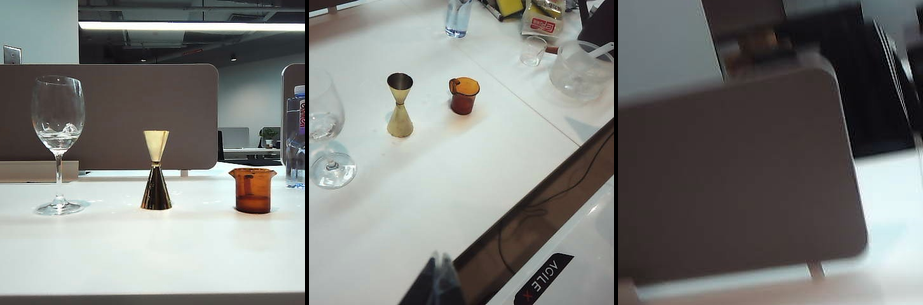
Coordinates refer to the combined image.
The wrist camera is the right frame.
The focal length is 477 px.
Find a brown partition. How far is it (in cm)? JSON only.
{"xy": [676, 182], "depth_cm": 79.6}
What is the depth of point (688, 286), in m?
0.913
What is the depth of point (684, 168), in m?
0.784
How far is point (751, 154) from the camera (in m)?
0.759
